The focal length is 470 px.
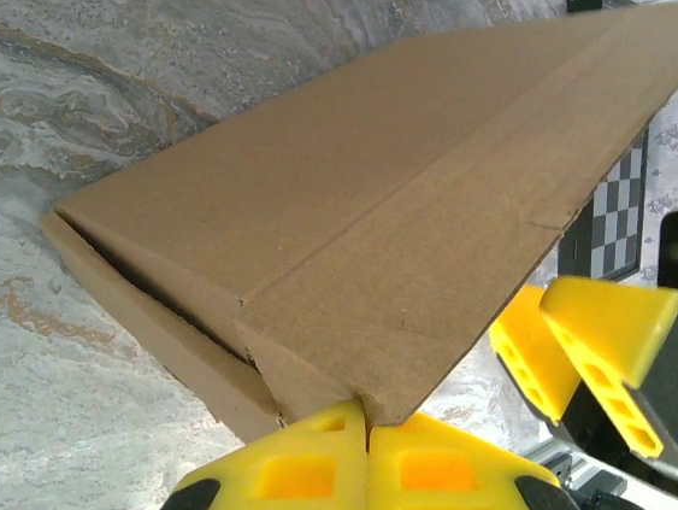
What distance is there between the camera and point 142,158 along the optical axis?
0.25 meters

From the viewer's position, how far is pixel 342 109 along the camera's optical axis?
21.7 cm

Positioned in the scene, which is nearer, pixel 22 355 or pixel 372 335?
pixel 372 335

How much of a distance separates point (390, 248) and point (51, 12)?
207 millimetres

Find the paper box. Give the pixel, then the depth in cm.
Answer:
[387,201], 13.3 cm

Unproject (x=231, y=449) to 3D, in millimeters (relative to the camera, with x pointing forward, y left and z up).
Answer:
(307, 69, -125)

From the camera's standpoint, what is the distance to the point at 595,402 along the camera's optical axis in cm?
20.5

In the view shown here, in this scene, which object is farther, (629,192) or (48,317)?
(629,192)

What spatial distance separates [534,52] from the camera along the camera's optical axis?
0.21 m

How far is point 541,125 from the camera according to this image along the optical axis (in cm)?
14.8

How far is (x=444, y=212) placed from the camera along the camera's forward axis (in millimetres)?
124

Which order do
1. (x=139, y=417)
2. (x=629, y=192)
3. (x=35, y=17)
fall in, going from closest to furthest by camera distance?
(x=35, y=17) → (x=139, y=417) → (x=629, y=192)

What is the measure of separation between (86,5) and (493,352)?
461 millimetres

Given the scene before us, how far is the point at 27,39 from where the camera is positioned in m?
0.21

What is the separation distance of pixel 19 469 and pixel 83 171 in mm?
146

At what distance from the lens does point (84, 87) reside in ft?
0.75

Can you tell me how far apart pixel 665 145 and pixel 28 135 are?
0.90 metres

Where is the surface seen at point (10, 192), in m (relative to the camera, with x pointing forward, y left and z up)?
(0.216, 0.148, 0.028)
